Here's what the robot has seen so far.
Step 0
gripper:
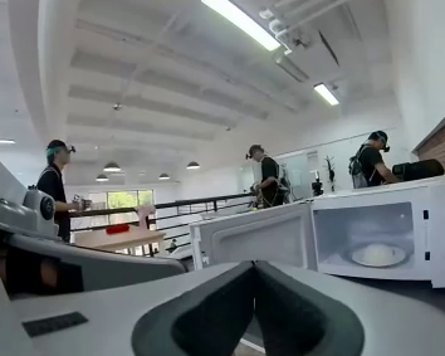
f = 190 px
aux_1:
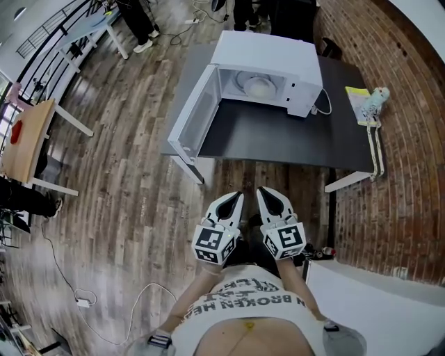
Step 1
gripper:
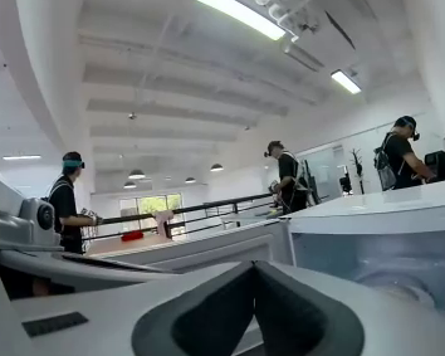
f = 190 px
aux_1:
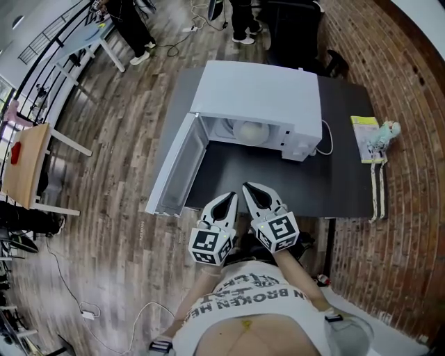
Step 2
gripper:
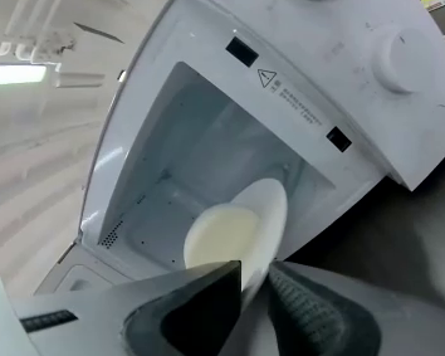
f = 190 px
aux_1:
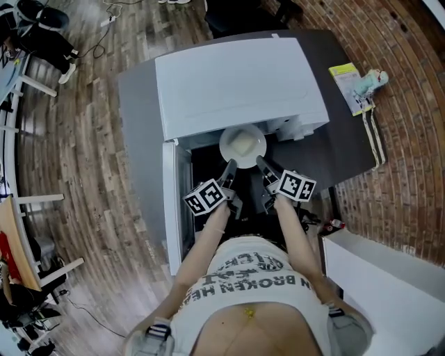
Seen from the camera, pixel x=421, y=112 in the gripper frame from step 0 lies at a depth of 1.49 metres.
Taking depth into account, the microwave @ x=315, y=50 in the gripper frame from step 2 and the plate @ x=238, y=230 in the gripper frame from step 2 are 0.14 metres apart.
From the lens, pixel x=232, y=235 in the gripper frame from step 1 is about 0.33 metres away.
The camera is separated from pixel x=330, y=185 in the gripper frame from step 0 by 4.37 metres.
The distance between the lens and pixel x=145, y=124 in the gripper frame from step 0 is 4.93 metres.
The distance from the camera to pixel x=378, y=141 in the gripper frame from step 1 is 3.34 metres.
